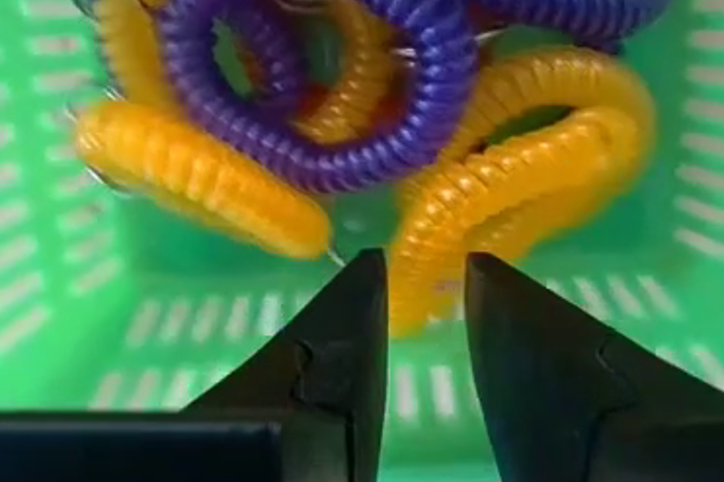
1. Would a 3cm advance of the TCP along its approach vector fall short of the green basket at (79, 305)?
No
2. Should the hand be moved left or right to match up with the green basket?
Left
3. Where does the yellow coil at (145, 149) lie vertically with respect to the gripper's line of approach, according to the wrist camera, in centimetres?
2.6cm up
